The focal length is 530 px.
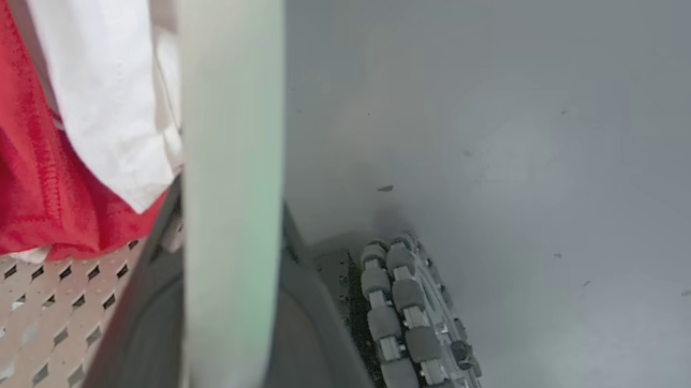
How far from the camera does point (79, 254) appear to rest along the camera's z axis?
0.618ft

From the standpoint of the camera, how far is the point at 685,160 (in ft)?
0.867

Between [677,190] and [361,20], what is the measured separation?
161 millimetres

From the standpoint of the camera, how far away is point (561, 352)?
1.075 feet

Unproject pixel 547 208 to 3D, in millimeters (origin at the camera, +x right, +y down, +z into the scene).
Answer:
(92, 6, 278)

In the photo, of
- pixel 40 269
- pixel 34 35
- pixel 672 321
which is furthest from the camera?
pixel 672 321

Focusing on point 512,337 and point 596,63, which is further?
point 512,337

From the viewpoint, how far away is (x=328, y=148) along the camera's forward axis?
0.853ft

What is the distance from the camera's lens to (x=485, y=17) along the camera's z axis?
229 mm

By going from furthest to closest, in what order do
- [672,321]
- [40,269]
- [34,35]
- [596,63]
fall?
[672,321], [596,63], [40,269], [34,35]

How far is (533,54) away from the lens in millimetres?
238

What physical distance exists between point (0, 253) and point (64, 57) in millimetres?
79

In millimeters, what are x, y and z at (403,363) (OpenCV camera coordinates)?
(22, 69, 233)

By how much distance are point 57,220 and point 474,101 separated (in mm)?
180

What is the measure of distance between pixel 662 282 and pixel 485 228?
3.53 inches

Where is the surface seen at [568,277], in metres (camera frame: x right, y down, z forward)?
(0.107, 0.040, 0.300)

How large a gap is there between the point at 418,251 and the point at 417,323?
46 millimetres

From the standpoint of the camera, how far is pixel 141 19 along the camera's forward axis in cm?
14.2

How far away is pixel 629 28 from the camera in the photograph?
23.3 centimetres

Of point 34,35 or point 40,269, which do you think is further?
point 40,269

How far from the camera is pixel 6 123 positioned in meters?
0.141

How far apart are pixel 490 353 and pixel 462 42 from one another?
183 mm
